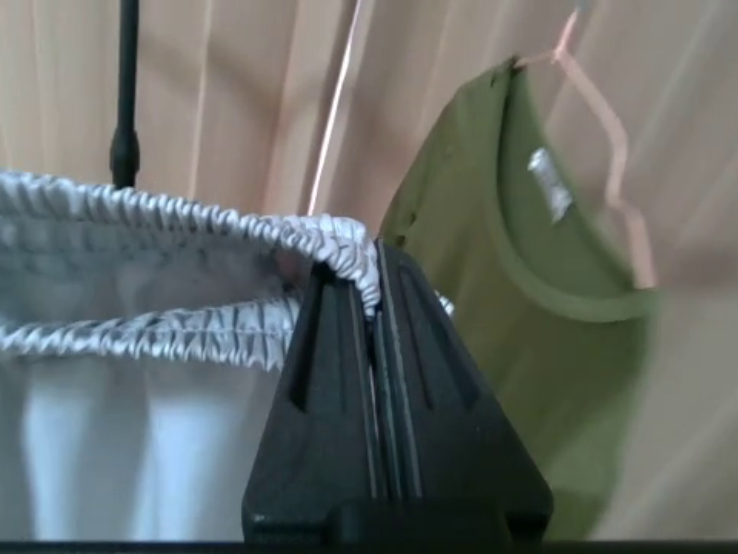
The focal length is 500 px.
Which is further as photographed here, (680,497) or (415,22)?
(680,497)

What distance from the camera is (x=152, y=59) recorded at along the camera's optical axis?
692 mm

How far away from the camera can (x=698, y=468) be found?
793 millimetres

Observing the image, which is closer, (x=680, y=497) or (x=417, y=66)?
(x=417, y=66)

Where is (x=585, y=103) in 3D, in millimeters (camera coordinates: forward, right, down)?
(576, 240, -194)

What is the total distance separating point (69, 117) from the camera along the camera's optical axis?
74.9 cm

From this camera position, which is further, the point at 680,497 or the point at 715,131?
the point at 680,497

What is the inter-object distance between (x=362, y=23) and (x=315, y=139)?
0.508 feet

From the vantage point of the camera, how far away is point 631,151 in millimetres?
588

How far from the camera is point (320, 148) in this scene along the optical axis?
26.59 inches

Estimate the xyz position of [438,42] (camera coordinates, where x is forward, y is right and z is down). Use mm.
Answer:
(578, 79, -269)

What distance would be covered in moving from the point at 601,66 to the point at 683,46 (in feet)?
0.244

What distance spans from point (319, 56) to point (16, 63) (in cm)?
50.6

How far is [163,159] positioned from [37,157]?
265mm

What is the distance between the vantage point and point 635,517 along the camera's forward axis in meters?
0.878

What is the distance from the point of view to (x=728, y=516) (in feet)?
2.706

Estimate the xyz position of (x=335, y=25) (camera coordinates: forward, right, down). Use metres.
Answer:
(0.598, -0.040, -0.303)

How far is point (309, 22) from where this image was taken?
2.011 ft

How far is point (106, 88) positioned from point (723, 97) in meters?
0.791

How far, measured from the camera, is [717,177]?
579 millimetres

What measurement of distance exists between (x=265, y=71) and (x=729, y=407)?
30.82 inches
